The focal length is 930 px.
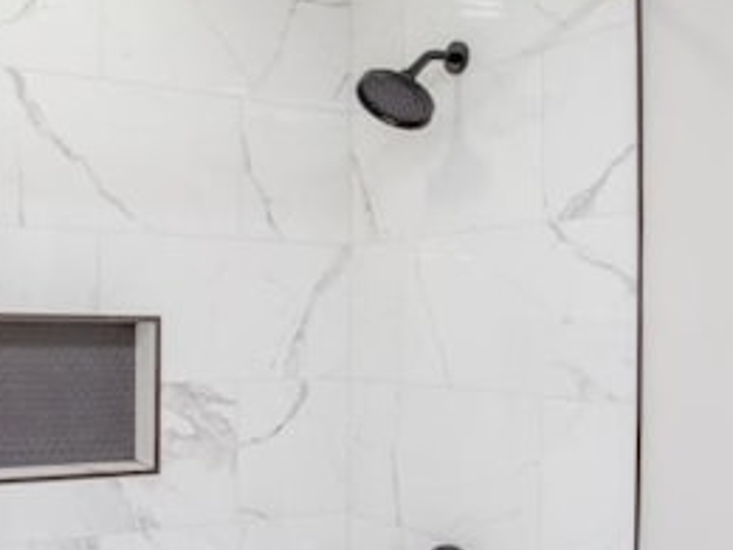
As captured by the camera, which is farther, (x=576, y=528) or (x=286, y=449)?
(x=286, y=449)

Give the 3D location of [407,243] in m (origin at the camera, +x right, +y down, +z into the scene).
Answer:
(0.08, -0.07, 2.10)

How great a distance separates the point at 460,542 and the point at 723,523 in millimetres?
594

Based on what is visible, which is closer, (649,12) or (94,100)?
(649,12)

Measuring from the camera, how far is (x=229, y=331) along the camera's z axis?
2.06 meters

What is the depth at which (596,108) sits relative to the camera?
1690 mm

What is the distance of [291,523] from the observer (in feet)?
6.98

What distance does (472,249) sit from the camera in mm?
1928

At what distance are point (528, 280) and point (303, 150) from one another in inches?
26.6

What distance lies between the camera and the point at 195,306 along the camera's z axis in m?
2.02

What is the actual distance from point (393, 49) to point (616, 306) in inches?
34.2

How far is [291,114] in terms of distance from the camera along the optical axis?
219cm

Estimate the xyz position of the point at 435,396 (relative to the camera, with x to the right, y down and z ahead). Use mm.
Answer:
(141, 260, 1996)

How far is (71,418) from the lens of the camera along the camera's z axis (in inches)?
75.8

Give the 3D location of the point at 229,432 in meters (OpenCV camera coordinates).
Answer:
(-0.31, 0.35, 2.04)

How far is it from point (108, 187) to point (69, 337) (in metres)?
0.33

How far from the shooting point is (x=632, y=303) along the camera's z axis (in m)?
1.60

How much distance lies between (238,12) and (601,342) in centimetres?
110

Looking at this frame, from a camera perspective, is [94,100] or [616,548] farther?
[94,100]

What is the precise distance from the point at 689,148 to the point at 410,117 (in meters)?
0.56

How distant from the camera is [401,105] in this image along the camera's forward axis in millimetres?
1880
